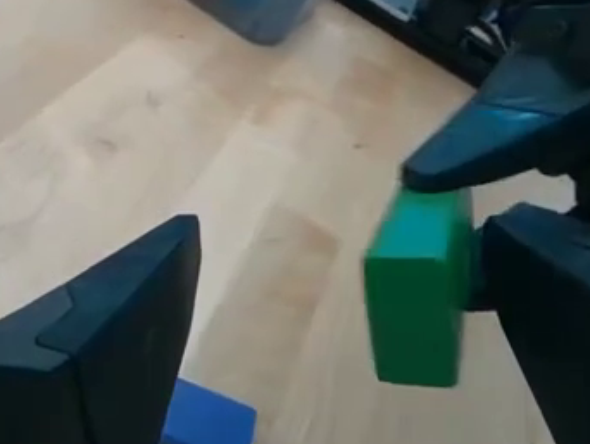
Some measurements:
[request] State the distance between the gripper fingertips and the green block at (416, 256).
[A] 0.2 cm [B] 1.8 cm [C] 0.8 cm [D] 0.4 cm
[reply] B
